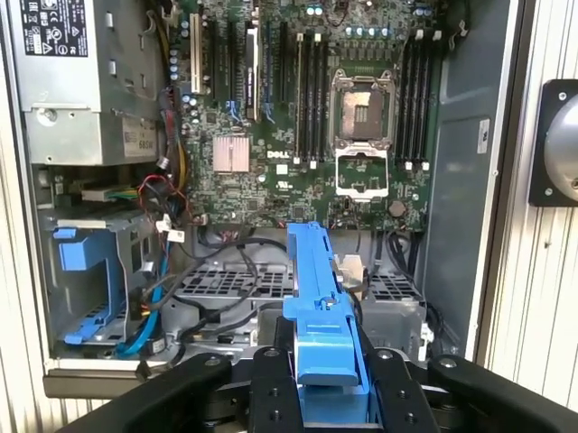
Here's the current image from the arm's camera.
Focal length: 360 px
Okay, the blue bracket at x=324, y=343 versus the spot at pixel x=257, y=417: which one's closer to the camera?
The spot at pixel x=257, y=417.
Compared with the spot at pixel x=203, y=56, is the spot at pixel x=465, y=326 closer to the camera? True or false?
True.
Depth of the spot at pixel x=483, y=15 from the viewer (centimeters)?
33.3 centimetres.
I need to know if the spot at pixel x=420, y=321 is closer than 22 centimetres to the camera. True or false?
False.
How much more depth does the spot at pixel x=34, y=409 have than the spot at pixel x=407, y=383 (centimeters)?
45.7 centimetres.
